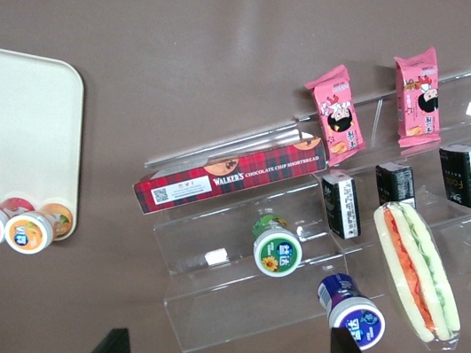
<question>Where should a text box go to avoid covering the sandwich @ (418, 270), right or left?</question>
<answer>left</answer>
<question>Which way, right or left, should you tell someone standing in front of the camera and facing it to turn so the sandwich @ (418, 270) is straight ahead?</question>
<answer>left</answer>
